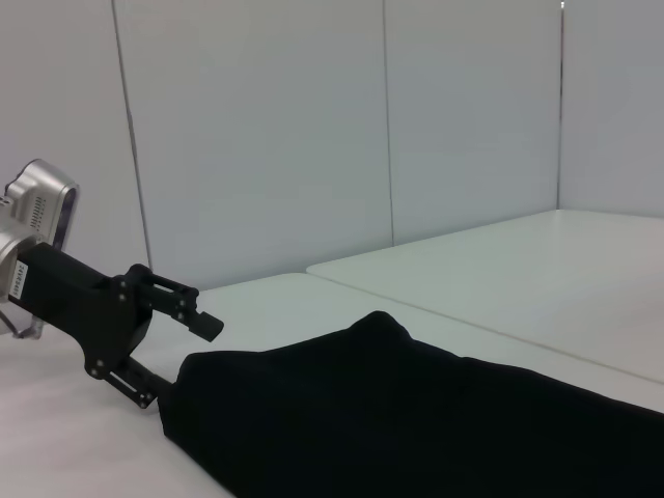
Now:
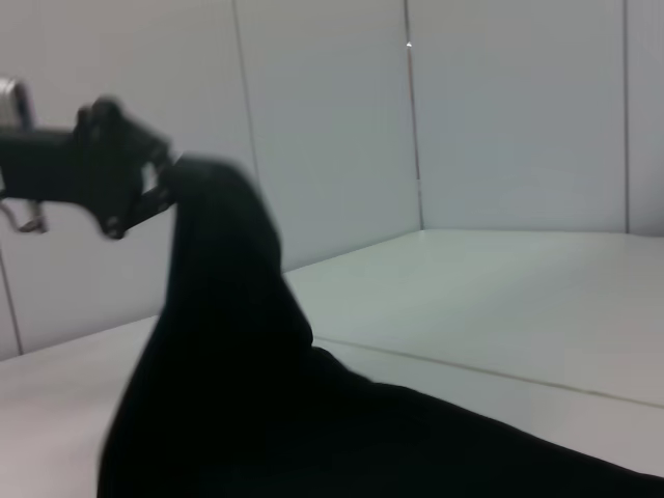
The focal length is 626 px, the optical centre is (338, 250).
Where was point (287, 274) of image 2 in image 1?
[409, 245]
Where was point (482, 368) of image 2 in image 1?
[633, 374]
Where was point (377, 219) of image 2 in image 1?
[509, 195]
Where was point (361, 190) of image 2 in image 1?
[495, 162]
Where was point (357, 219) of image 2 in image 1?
[488, 193]
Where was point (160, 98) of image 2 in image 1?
[300, 55]
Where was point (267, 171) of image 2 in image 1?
[399, 137]
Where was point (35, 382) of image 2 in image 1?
[167, 328]
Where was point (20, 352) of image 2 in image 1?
hidden
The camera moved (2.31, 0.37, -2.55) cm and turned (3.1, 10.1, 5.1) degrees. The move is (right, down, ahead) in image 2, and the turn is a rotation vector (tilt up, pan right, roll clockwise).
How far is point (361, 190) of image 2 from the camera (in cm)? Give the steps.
Match in image 1: (495, 162)
Lens distortion: small
Without the rotation = (495, 162) rotated by (-3.1, -10.1, -5.1) degrees = (374, 190)
Shift in x = 374 - 361 = 13 px
Pixels from centre = 374 - 338 = 36 px
Depth = (focal length * move right - pixels from centre * move ahead) / shift = (626 * 2.31 - 36 * (-2.55)) / 13 = (1446.06 - (-91.8)) / 13 = 1537.86 / 13 = 118.3 cm
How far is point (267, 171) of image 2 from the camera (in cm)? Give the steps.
Match in image 1: (399, 137)
Lens distortion: small
Without the rotation = (399, 137) rotated by (-3.1, -10.1, -5.1) degrees = (280, 172)
Shift in x = 280 - 267 = 13 px
Pixels from centre = 280 - 338 = -58 px
Depth = (focal length * move right - pixels from centre * move ahead) / shift = (626 * 2.31 - (-58) * (-2.55)) / 13 = (1446.06 - 147.9) / 13 = 1298.16 / 13 = 99.9 cm
